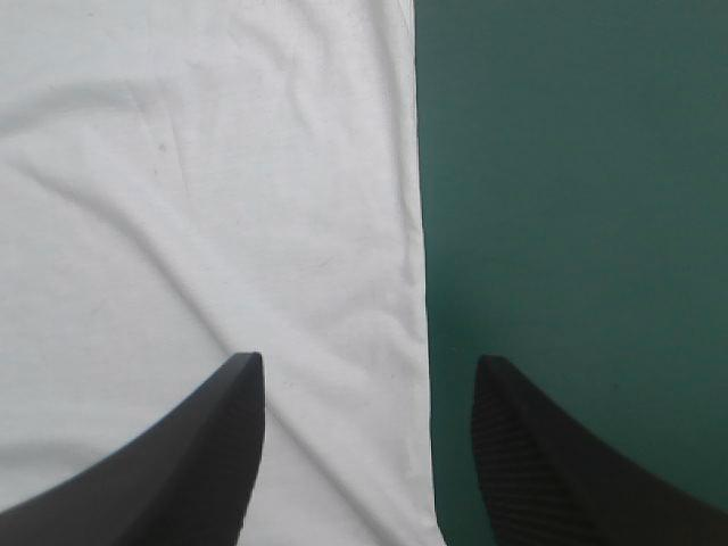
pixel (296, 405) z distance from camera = 302 mm
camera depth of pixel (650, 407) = 288 mm
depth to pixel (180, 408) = 93 mm
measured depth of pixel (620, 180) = 296 mm
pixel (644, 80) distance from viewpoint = 297 mm
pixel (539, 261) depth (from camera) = 298 mm
